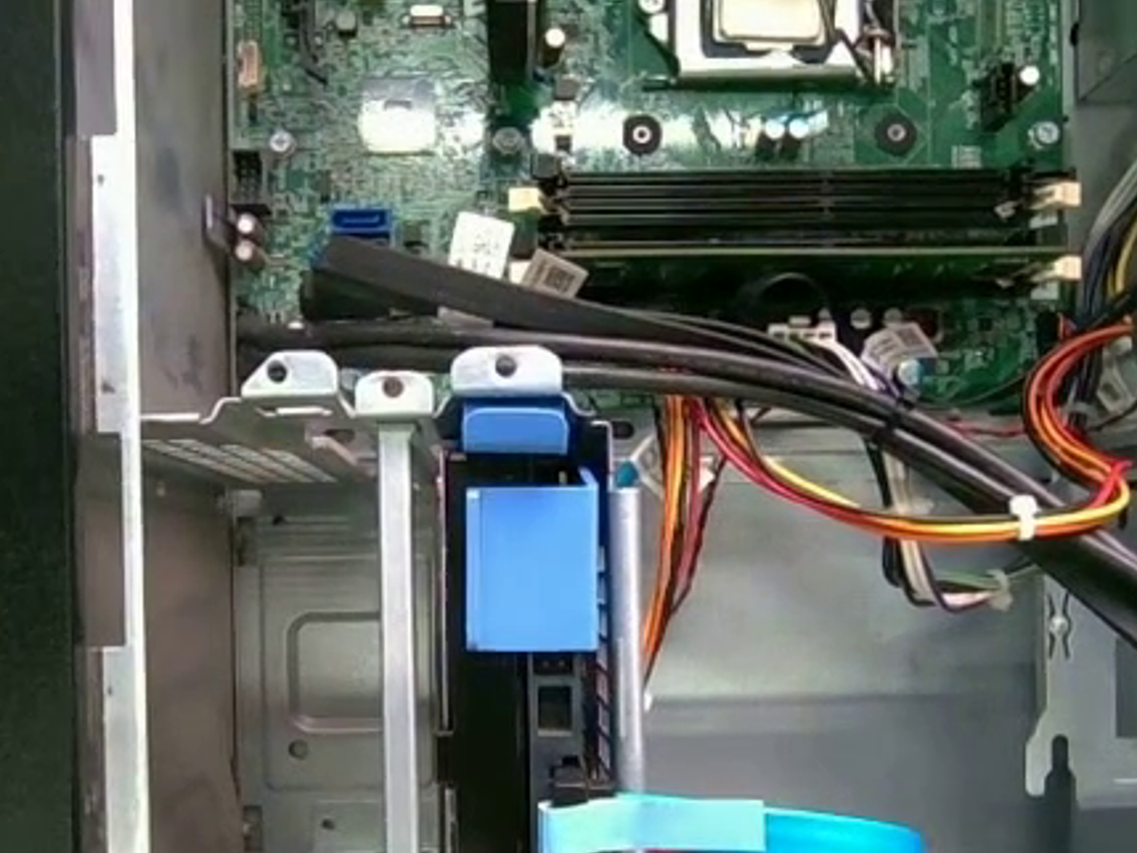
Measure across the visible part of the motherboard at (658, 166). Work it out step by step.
True span ≈ 24.4 cm
Edges: (234, 166), (1064, 166)
Span in pixels = 1064 - 234 = 830 px
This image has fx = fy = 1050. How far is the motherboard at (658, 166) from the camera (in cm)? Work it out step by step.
Distance = focal length × true span / span in pixels = 1050 × 24.4 / 830 = 30.9 cm
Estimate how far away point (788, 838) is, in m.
0.160
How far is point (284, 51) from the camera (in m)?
0.307
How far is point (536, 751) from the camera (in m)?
0.172
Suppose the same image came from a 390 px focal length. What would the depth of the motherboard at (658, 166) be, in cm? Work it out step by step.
Distance = focal length × true span / span in pixels = 390 × 24.4 / 830 = 11.5 cm
